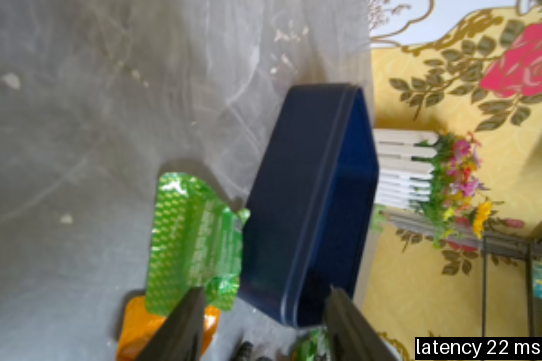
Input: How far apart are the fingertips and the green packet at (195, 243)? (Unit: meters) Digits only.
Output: 0.05
